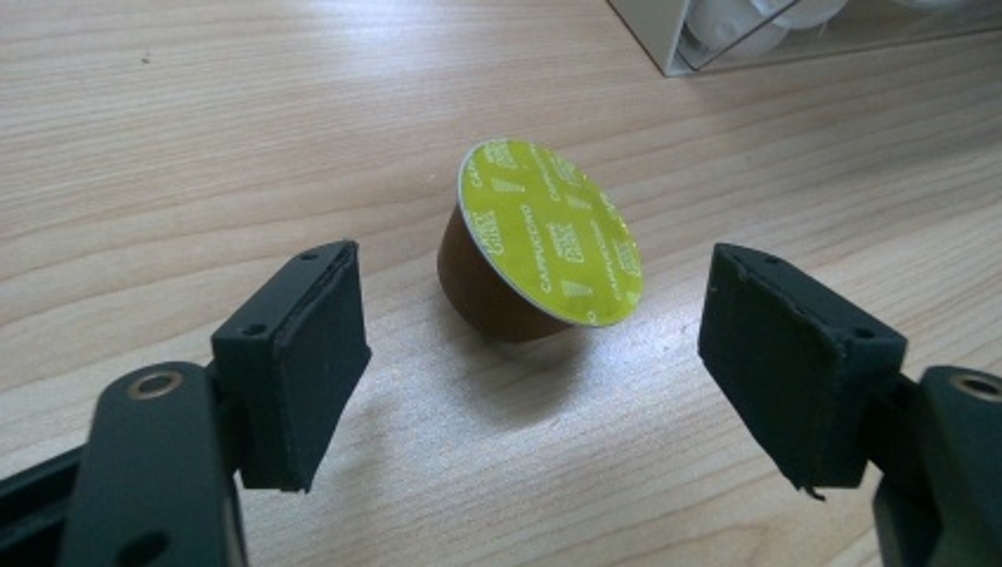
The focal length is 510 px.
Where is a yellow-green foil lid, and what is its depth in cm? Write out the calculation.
Position in the image: (544, 220)
Edges: (467, 156), (633, 307)
Size in the image = √((633 - 467)² + (307 - 156)²) = 224 px
Actual size ≈ 5.3 cm
Distance = focal length × actual size / size in the image = 510 × 5.3 / 224 = 12.1 cm
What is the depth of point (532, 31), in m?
0.217
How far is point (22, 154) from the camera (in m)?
0.153
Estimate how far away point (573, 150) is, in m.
0.185
